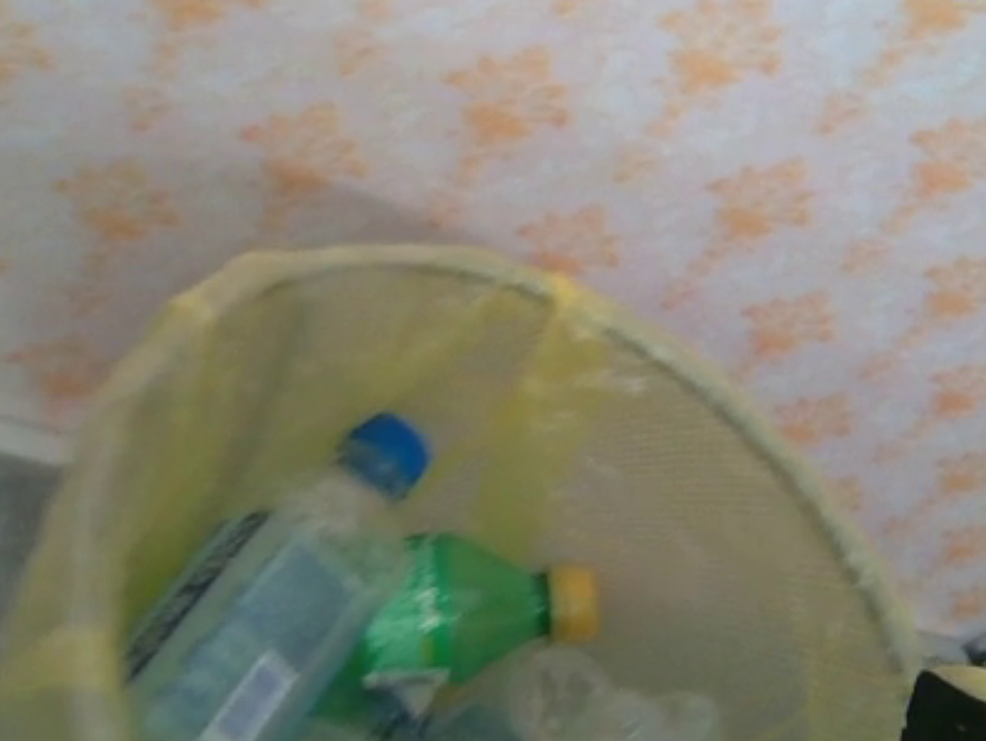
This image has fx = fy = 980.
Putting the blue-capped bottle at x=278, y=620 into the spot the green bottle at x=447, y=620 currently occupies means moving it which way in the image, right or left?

right

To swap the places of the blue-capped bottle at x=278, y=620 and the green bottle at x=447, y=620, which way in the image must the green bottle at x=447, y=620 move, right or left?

left

